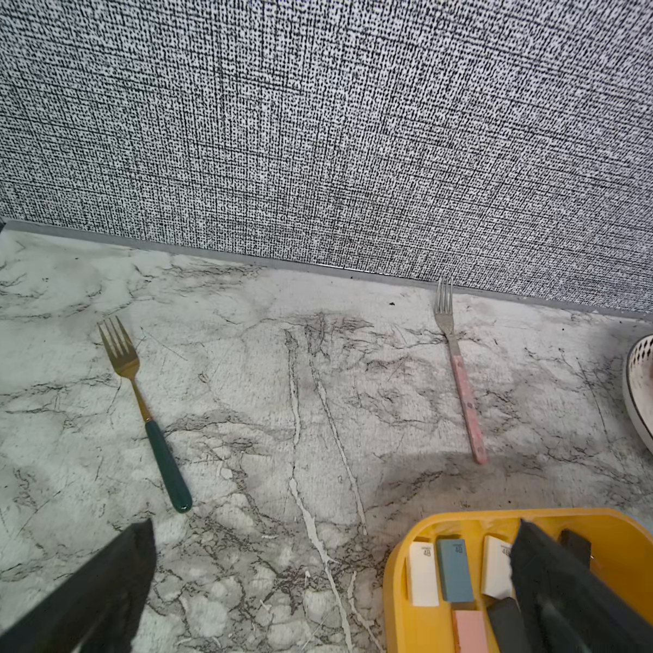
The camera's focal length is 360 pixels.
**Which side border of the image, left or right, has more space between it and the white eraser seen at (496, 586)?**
Left.

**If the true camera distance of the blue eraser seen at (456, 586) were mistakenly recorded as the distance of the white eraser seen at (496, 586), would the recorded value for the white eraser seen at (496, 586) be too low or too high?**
Too high.

